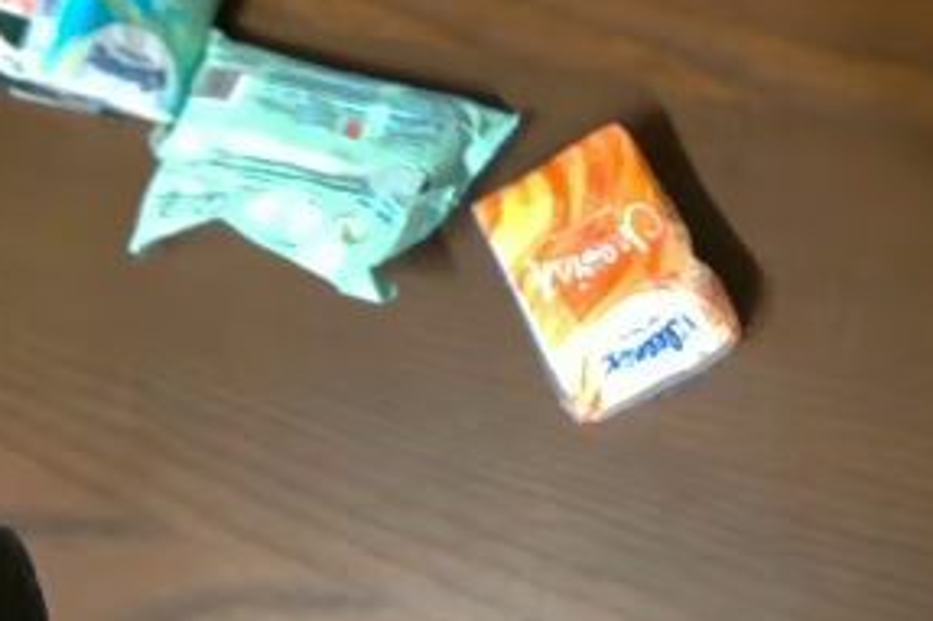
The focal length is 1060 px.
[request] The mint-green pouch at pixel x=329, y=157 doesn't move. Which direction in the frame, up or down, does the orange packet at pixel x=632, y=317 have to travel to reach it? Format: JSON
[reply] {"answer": "up"}
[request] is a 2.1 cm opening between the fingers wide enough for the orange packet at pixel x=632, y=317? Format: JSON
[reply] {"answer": false}
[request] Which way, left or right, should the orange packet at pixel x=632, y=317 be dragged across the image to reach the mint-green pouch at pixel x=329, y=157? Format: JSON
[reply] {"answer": "left"}
